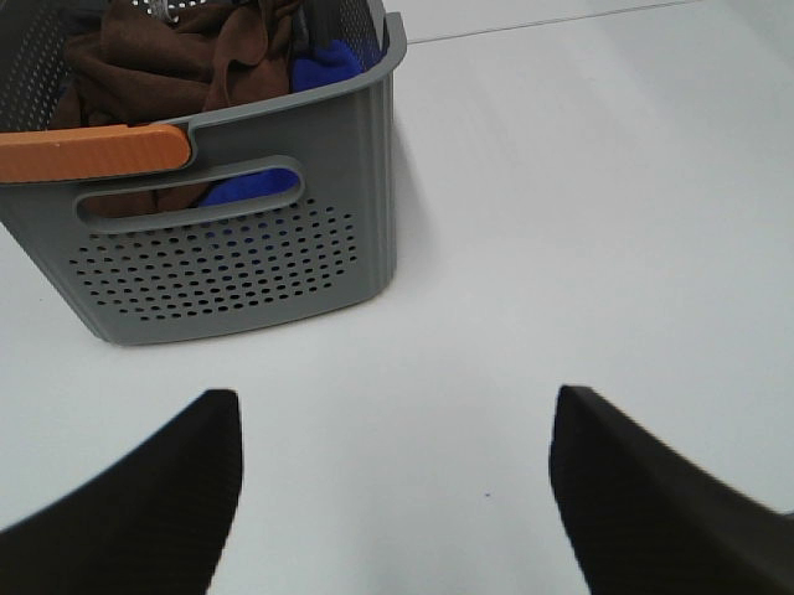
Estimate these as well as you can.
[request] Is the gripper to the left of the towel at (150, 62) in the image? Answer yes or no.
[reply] no
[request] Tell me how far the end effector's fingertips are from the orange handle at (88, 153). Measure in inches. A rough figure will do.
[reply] 9 inches
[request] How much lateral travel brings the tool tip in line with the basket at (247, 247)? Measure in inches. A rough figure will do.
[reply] left: 3 inches
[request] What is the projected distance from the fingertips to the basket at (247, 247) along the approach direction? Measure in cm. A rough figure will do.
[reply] 25 centimetres
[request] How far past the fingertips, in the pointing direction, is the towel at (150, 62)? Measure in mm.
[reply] 375 millimetres
